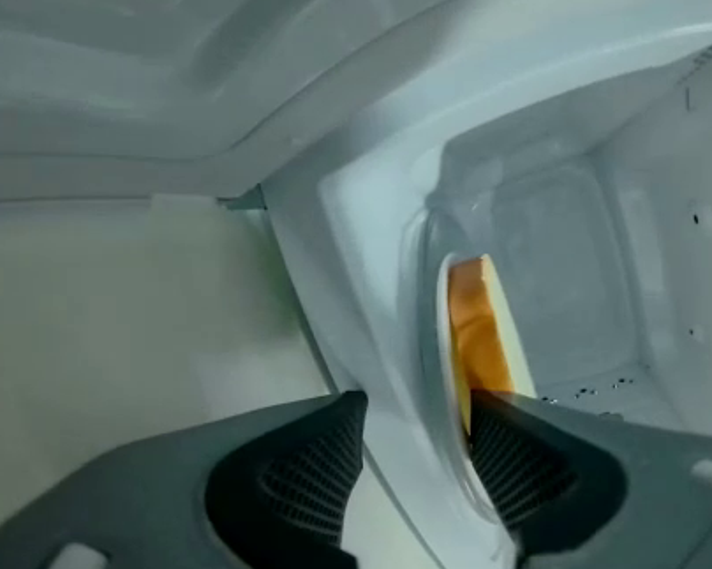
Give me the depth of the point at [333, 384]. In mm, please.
~137 mm

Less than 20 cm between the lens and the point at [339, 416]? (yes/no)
yes

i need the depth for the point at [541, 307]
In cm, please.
~27.1 cm

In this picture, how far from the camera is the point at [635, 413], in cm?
~16.5 cm

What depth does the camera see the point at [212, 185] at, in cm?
~9.2 cm

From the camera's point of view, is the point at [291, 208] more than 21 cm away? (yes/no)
no

